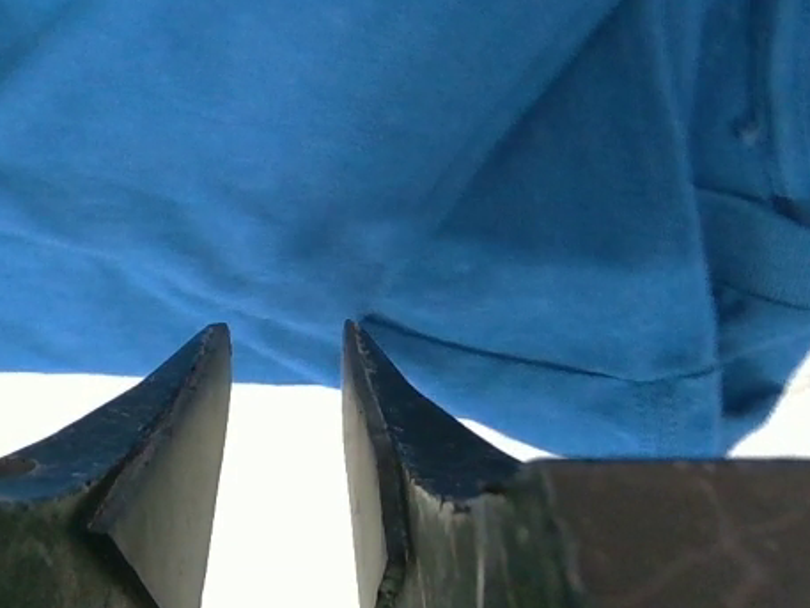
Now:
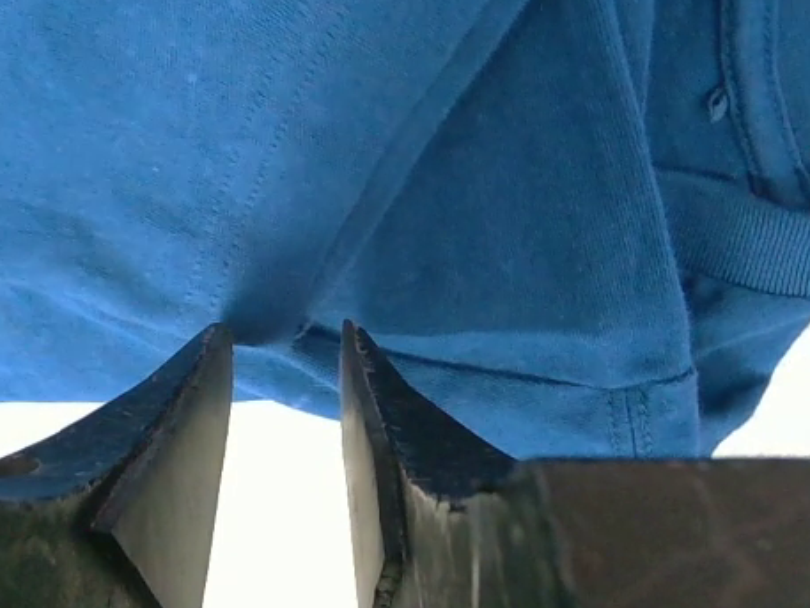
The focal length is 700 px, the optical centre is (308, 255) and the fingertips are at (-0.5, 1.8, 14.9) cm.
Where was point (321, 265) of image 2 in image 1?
[385, 253]
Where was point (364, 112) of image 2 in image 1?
[438, 119]
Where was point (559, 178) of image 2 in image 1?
[604, 186]
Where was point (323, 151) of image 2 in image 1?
[398, 152]
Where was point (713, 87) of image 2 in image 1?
[745, 117]
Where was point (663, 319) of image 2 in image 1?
[691, 319]
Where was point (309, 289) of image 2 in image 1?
[372, 275]
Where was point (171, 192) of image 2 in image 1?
[256, 181]
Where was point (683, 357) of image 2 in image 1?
[708, 355]
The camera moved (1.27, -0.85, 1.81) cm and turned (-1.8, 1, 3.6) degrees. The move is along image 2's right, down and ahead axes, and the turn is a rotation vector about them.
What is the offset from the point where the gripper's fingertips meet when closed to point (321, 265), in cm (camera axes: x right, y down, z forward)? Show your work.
In image 1: (385, 253)
Lens distortion: small
Corrected for the turn = (385, 253) rotated by (1.8, -1, -3.6) degrees = (372, 227)
Disparity in x = 372 - 321 = 51 px
Pixels from centre = 372 - 308 = 64 px
Depth = (focal length * move right - pixels from centre * move ahead) / disparity = (700 * 1.27 - 64 * 1.81) / 51 = (889 - 115.84) / 51 = 773.16 / 51 = 15.2 cm
Right of the camera = (x - centre x) * depth / focal length = (321 - 308) * 15.2 / 700 = 0.3 cm
Down from the camera = (y - centre y) * depth / focal length = (265 - 255) * 15.2 / 700 = 0.2 cm
Offset = (right, down, depth) - fingertips = (0.3, 0.2, 15.2) - (-0.5, 1.8, 14.9) = (0.8, -1.6, 0.3) cm
If I closed now, would that point be between the fingertips? maybe
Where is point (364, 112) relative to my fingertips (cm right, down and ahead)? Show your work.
In image 1: (438, 119)
Lens distortion: small
Corrected for the turn = (438, 119) rotated by (1.8, -1, -3.6) degrees = (417, 89)
Disparity in x = 417 - 364 = 53 px
Pixels from centre = 417 - 308 = 109 px
Depth = (focal length * move right - pixels from centre * move ahead) / disparity = (700 * 1.27 - 109 * 1.81) / 53 = (889 - 197.29) / 53 = 691.71 / 53 = 13.1 cm
Right of the camera = (x - centre x) * depth / focal length = (364 - 308) * 13.1 / 700 = 1.0 cm
Down from the camera = (y - centre y) * depth / focal length = (112 - 255) * 13.1 / 700 = -2.7 cm
Offset = (right, down, depth) - fingertips = (1.0, -2.7, 13.1) - (-0.5, 1.8, 14.9) = (1.5, -4.5, -1.8) cm
If I closed now, would that point be between the fingertips? no
